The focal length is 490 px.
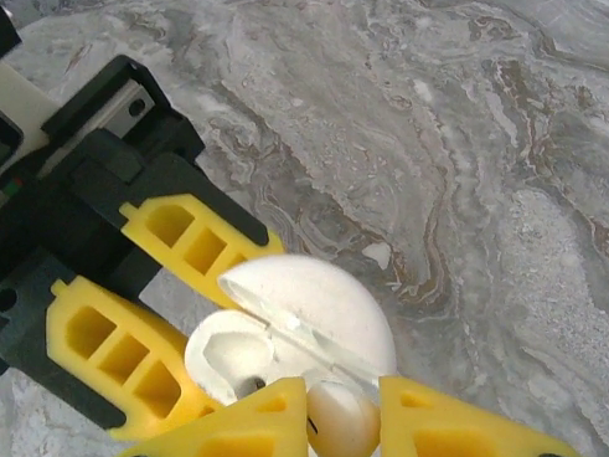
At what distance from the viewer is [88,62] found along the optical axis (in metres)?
0.520

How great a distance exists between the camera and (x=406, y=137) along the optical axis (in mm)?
395

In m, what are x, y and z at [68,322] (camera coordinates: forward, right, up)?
(0.115, -0.054, -0.021)

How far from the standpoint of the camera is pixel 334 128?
1.352 feet

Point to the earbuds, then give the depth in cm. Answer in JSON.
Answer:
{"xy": [340, 419], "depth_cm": 9.0}

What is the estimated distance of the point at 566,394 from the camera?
261 mm

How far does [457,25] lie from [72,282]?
470 millimetres

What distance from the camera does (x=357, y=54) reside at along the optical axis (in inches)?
18.50

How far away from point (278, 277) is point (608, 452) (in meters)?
0.240

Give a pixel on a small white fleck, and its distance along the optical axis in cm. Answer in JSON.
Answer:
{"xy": [377, 255], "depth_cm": 33.3}

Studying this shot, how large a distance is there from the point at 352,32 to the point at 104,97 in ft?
1.320

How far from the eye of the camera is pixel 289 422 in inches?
2.92

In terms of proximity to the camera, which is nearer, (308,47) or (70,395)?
(70,395)

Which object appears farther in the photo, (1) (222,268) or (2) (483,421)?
(1) (222,268)

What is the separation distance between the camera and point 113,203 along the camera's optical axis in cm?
12.2

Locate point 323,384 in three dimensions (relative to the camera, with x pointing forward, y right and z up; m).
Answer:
(0.096, 0.004, -0.031)

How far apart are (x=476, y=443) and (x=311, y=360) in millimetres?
41

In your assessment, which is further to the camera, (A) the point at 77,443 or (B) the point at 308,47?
(B) the point at 308,47

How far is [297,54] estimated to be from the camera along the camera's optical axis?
0.482m
